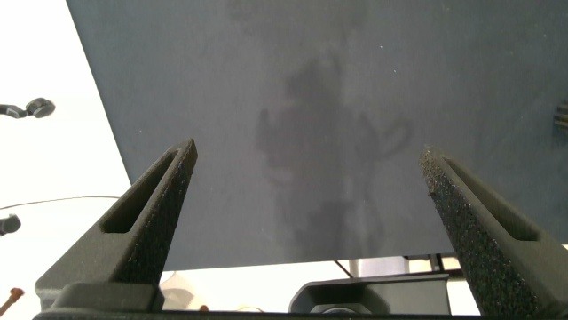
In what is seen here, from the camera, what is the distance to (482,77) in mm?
293

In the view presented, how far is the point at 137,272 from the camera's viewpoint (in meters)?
0.074

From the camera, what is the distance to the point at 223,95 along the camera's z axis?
0.323 metres

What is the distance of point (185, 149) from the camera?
0.117m

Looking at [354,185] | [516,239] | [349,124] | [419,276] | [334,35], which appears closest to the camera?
[516,239]

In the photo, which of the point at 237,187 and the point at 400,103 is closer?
the point at 400,103

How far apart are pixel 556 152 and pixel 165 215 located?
0.397m

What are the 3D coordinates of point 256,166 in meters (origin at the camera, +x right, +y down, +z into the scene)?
(-0.032, 0.008, 0.347)

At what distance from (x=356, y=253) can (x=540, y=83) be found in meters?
0.271

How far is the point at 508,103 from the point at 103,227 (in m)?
0.367

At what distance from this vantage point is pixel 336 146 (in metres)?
0.329

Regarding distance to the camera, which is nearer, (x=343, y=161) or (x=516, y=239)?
(x=516, y=239)

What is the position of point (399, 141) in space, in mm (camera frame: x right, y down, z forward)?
(129, -20, 321)

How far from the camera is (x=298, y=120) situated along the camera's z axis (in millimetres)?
324

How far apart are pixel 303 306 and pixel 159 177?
1.284 ft

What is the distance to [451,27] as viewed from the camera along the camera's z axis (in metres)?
0.282

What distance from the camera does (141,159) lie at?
35.7cm

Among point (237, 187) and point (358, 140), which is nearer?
point (358, 140)

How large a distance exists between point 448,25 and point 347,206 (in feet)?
0.719

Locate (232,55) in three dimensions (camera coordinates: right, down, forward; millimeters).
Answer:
(-56, -112, 309)

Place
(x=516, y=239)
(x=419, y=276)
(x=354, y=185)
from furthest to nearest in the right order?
(x=419, y=276) → (x=354, y=185) → (x=516, y=239)

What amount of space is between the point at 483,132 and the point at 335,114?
161mm

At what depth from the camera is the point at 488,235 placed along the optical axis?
80mm
